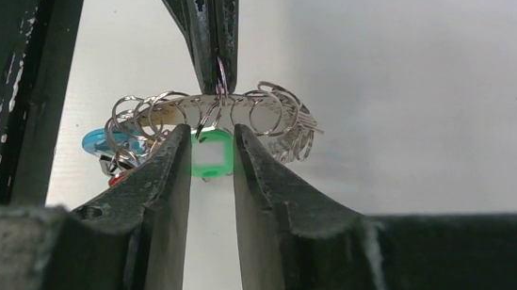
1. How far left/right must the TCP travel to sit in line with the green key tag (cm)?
0.2 centimeters right
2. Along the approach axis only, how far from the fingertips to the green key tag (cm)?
0.8 centimeters
